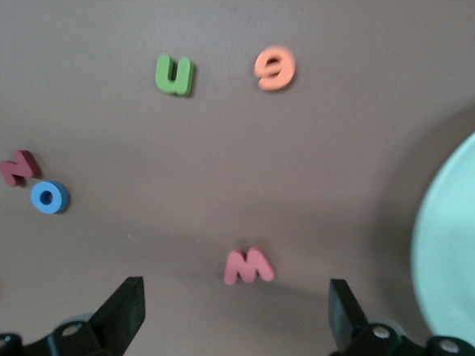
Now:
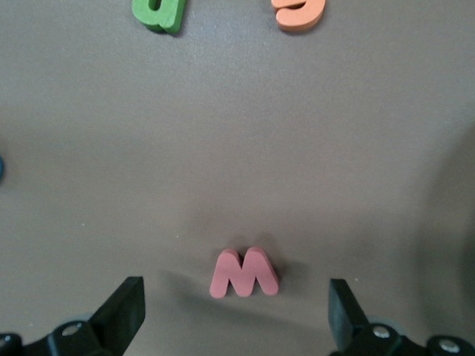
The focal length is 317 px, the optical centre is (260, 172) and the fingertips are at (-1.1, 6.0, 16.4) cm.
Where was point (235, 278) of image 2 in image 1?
[242, 270]
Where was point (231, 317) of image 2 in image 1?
[241, 298]
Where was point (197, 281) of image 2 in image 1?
[214, 273]
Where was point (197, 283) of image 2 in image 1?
[214, 274]
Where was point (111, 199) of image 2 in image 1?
[148, 216]
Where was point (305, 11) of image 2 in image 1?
[280, 78]
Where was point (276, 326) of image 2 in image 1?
[274, 303]
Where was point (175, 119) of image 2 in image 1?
[190, 156]
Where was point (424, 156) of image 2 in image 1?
[377, 171]
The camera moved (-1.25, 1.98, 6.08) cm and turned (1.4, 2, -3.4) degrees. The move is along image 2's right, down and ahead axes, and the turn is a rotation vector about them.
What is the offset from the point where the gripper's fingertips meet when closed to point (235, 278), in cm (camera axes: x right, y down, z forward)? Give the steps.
Same point in image 1: (242, 270)
Lens distortion: small, but there's too little parallax to triangulate reliably
Depth by eye ≈ 16.4 cm
Right of the camera = (x - centre x) * depth / focal length = (235 - 260) * 16.4 / 317 = -1.3 cm
Down from the camera = (y - centre y) * depth / focal length = (278 - 172) * 16.4 / 317 = 5.5 cm
Offset = (right, down, depth) - fingertips = (-1.3, 5.5, 16.4) - (-1.1, 6.0, 16.4) = (-0.2, -0.5, 0.0) cm
Would the fingertips close on that exact spot? yes
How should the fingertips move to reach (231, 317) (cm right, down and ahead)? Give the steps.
Same point in image 1: (241, 298)
Lens distortion: small
With the camera's turn undone = (241, 298) rotated by (-1.4, -2, 3.4) degrees = (222, 306)
Disparity in y = 306 - 317 = -11 px
Pixels from centre = 306 - 172 = 134 px
Depth = (focal length * move down - pixels from centre * move ahead) / disparity = (317 * 1.98 - 134 * 6.08) / (-11) = (627.66 - 814.72) / (-11) = -187.06 / (-11) = 17.0 cm
Right of the camera = (x - centre x) * depth / focal length = (231 - 260) * 17.0 / 317 = -1.6 cm
Down from the camera = (y - centre y) * depth / focal length = (317 - 172) * 17.0 / 317 = 7.8 cm
Offset = (right, down, depth) - fingertips = (-1.6, 7.8, 17.0) - (-1.1, 6.0, 16.4) = (-0.5, 1.8, 0.6) cm
Would the fingertips close on that exact spot? no
